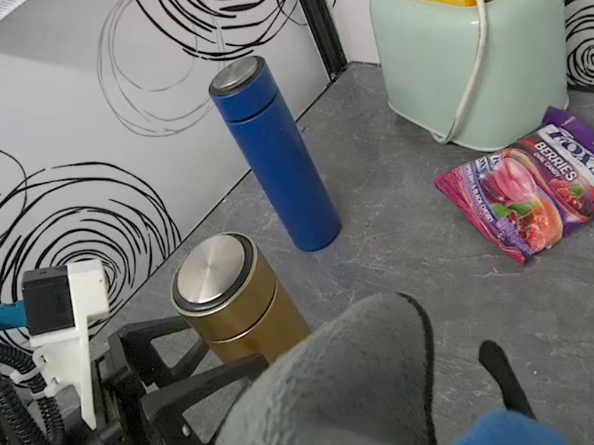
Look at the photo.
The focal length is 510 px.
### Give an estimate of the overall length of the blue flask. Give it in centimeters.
Maybe 22.5 centimetres.

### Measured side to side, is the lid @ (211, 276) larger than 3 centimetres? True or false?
True

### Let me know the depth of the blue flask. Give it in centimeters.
Somewhere near 48.1 centimetres.

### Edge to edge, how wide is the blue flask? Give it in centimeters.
My estimate is 6.0 centimetres.

